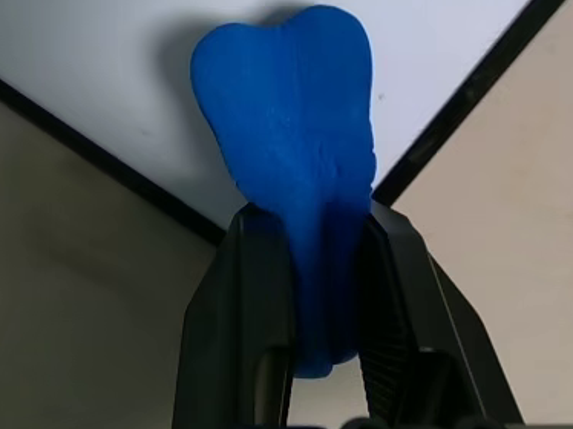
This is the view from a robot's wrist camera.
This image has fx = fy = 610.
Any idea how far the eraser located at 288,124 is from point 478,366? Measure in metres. Just about 0.056 m.
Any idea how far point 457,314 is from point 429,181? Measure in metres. Just about 0.064 m.
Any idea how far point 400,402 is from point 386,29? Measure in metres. Just about 0.083 m.
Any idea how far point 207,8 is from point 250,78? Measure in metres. Just about 0.033 m.
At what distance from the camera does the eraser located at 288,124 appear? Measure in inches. Around 4.5 in.
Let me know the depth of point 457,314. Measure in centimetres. Somewhere near 9.2 cm.
